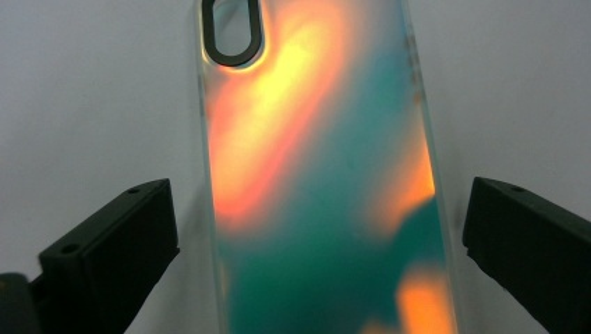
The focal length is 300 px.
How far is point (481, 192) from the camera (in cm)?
8.0
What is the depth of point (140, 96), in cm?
11.7
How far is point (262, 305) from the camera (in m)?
0.09
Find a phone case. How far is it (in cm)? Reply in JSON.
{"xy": [321, 181], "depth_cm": 9.3}
